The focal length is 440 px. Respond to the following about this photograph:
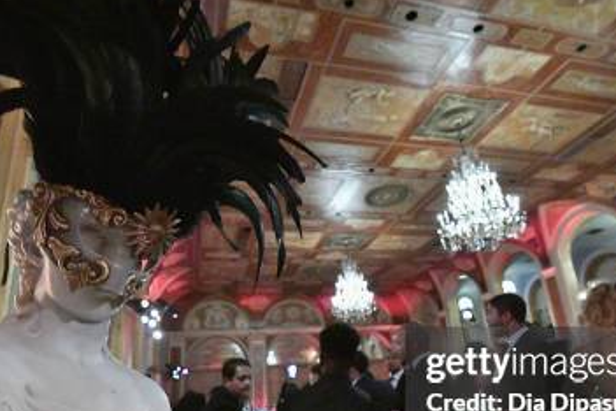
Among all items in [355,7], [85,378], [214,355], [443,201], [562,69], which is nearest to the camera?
[85,378]

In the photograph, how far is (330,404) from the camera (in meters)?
1.83

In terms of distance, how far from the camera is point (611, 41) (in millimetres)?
4960

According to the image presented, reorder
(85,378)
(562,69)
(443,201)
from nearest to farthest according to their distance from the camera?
(85,378)
(562,69)
(443,201)

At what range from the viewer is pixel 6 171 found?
2.15m

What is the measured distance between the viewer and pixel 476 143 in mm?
6922

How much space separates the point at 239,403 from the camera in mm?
3279

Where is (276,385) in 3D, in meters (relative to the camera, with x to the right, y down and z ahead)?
(-1.06, 6.16, 14.40)

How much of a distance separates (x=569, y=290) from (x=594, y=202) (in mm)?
1723

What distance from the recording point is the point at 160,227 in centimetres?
81

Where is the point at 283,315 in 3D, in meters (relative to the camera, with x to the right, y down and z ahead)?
(-0.86, 3.99, 15.45)

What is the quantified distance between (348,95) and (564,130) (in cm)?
337

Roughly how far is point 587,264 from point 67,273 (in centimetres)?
1526

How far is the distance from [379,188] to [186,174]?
754cm

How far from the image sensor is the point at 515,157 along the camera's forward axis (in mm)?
7292

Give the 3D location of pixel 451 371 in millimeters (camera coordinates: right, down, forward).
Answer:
(843, 978, 2482)

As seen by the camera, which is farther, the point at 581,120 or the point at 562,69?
the point at 581,120

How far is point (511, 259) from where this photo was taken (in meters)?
10.8

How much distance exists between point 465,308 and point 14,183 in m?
12.7

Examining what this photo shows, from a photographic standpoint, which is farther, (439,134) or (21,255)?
(439,134)

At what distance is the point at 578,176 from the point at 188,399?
292 inches

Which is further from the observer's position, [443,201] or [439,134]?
[443,201]

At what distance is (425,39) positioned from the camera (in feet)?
15.7
